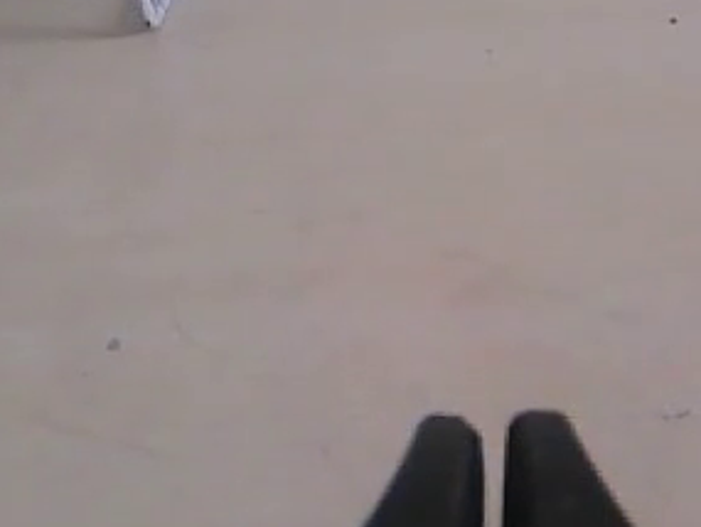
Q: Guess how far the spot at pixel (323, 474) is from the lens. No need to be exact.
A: 0.35 m
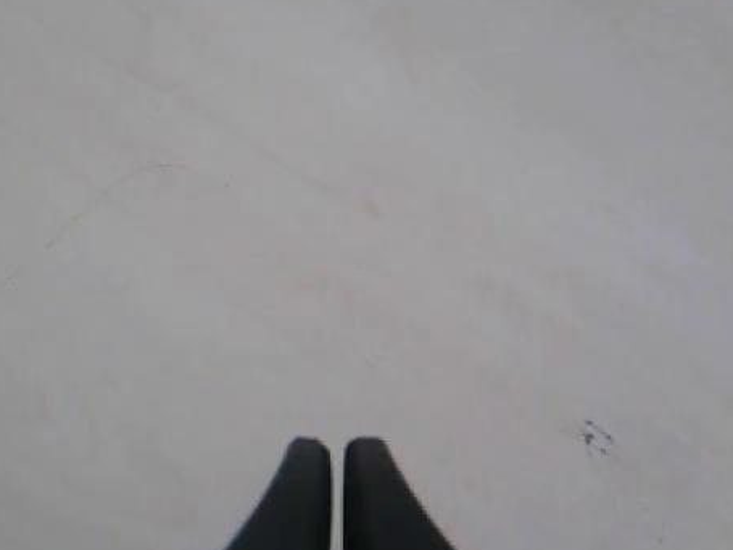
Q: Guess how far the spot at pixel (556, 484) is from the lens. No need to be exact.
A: 0.28 m
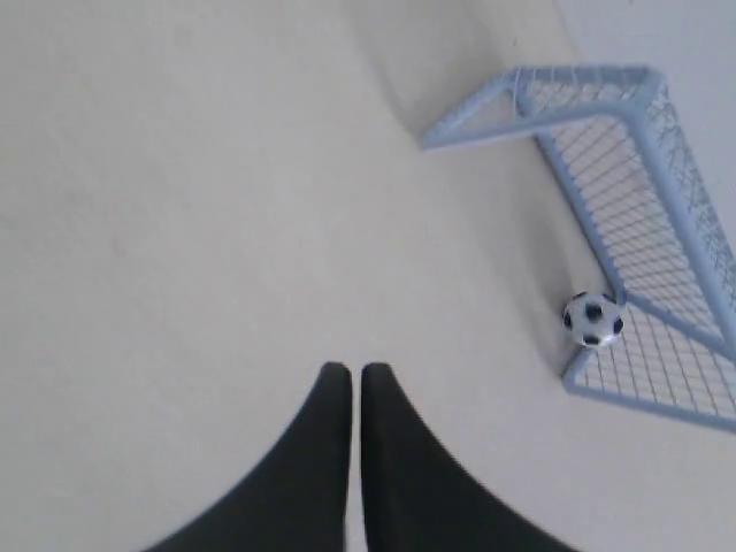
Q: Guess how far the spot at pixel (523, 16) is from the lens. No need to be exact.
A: 0.36 m
